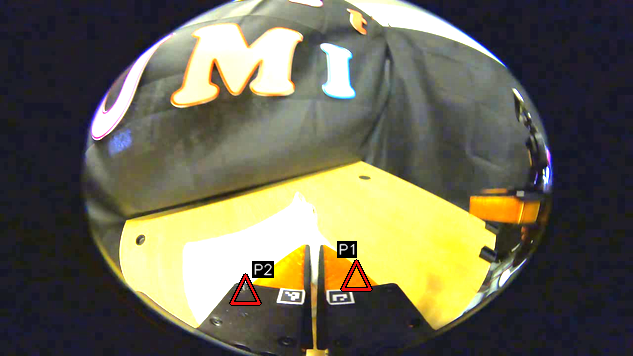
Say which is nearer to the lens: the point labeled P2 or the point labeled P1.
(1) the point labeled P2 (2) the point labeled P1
(1)

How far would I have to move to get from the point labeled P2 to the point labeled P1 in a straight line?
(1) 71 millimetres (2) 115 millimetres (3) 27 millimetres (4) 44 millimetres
(1)

